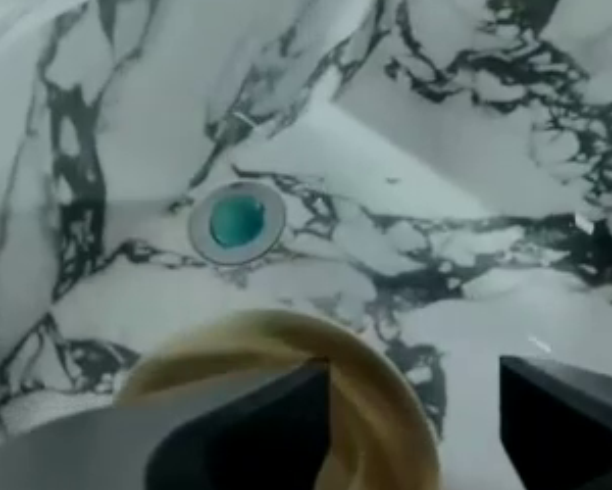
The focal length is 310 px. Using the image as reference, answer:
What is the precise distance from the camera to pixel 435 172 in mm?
200

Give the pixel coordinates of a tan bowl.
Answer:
(376, 488)

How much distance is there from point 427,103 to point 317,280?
0.173 meters

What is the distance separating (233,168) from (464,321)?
0.175m

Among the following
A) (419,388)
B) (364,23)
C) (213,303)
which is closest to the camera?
(419,388)

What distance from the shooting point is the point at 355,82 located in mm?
240

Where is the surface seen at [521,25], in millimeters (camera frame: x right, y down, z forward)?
(128, -143, 133)

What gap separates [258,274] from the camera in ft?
0.573

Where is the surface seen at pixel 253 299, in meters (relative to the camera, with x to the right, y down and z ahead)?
(-0.027, 0.028, 0.168)

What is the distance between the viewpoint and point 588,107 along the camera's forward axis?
12.8cm

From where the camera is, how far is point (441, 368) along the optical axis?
140 millimetres

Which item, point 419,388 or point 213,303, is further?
point 213,303

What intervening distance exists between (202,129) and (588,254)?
0.277 meters

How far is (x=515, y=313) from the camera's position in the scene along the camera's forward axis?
14.7 cm

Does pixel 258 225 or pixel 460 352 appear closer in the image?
pixel 460 352

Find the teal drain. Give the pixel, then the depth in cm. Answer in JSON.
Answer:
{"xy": [239, 223], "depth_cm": 19.2}

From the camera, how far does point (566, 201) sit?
0.562ft

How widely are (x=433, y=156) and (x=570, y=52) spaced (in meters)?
0.122

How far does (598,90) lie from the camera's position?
117 millimetres
